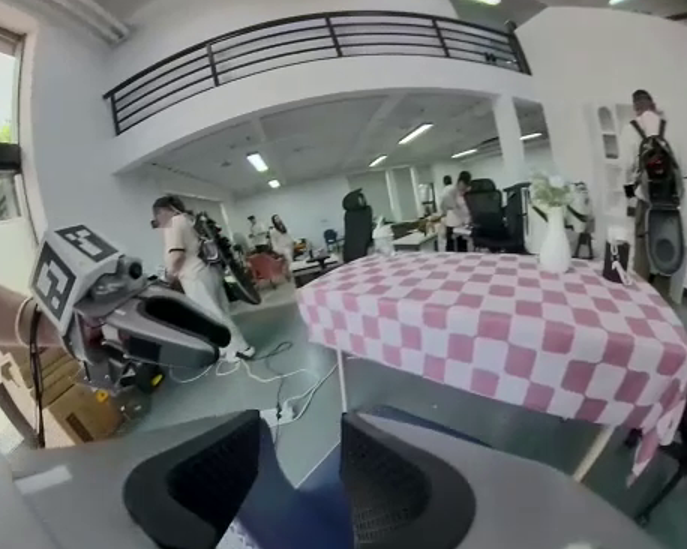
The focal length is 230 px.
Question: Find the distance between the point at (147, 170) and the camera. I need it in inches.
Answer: 106.4 inches

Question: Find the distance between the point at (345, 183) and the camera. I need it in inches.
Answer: 237.5 inches

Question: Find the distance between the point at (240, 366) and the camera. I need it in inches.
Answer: 65.6 inches

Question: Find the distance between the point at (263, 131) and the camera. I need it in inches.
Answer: 116.7 inches

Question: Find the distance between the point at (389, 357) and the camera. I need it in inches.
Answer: 27.9 inches

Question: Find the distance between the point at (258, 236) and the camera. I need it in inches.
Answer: 216.1 inches

